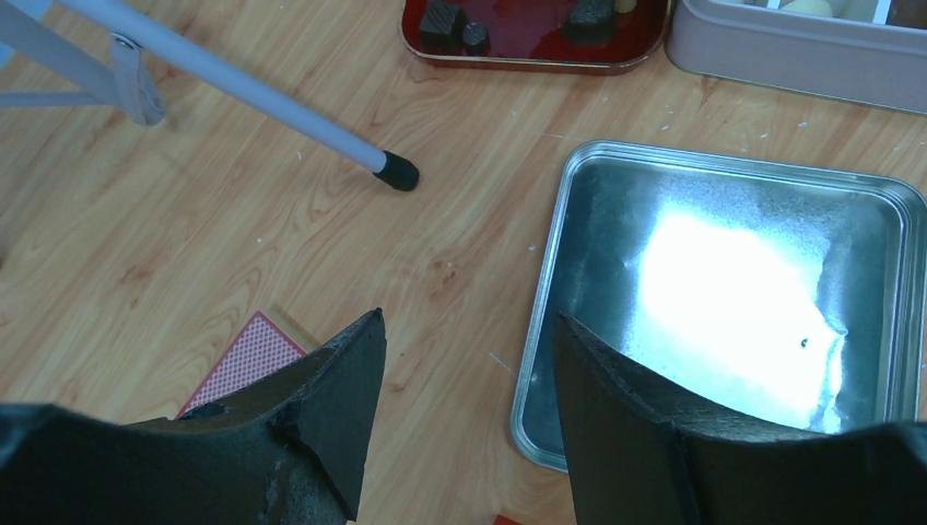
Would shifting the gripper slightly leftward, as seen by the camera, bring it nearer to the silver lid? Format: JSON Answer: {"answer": "no"}
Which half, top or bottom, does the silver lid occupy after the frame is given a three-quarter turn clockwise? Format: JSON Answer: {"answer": "top"}
